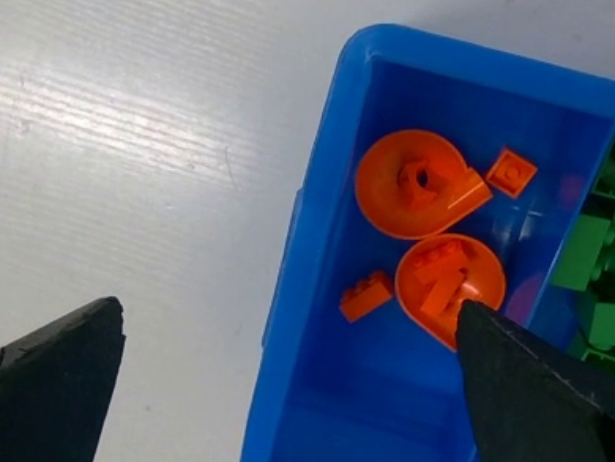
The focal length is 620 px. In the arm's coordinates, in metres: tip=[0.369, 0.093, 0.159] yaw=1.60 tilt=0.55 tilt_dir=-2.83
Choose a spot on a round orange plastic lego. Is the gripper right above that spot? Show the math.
Round orange plastic lego: at (417, 188)
Going straight down, the gripper lands at: (326, 229)
Error right in the image ≈ 0.029 m
Error up in the image ≈ 0.000 m
Image right, in the arm's axes = (cos(yaw), sin(yaw)) = (cos(1.60), sin(1.60)) = (-0.029, 1.000)
Image up, in the arm's axes = (-sin(yaw), cos(yaw)) = (-1.000, -0.029)
Move = error right × image right + error up × image up = 0.029 × (-0.029, 1.000) + 0.000 × (-1.000, -0.029) = (-0.001, 0.029) m
New position = tip + move = (0.369, 0.093) + (-0.001, 0.029) = (0.368, 0.122) m
Distance to move = √((-0.001)² + 0.029²) = 0.029 m
Lined up (within 0.02 m)? 0.029 ≥ 0.02, so no
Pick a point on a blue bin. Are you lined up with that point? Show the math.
Blue bin: at (357, 443)
Going straight down, the gripper lands at: (326, 229)
Error right in the image ≈ 0.008 m
Error up in the image ≈ -0.122 m
Image right, in the arm's axes = (cos(yaw), sin(yaw)) = (cos(1.60), sin(1.60)) = (-0.029, 1.000)
Image up, in the arm's axes = (-sin(yaw), cos(yaw)) = (-1.000, -0.029)
Move = error right × image right + error up × image up = 0.008 × (-0.029, 1.000) + (-0.122) × (-1.000, -0.029) = (0.122, 0.012) m
New position = tip + move = (0.369, 0.093) + (0.122, 0.012) = (0.491, 0.105) m
Distance to move = √(0.122² + 0.012²) = 0.123 m
Lined up (within 0.02 m)? 0.123 ≥ 0.02, so no
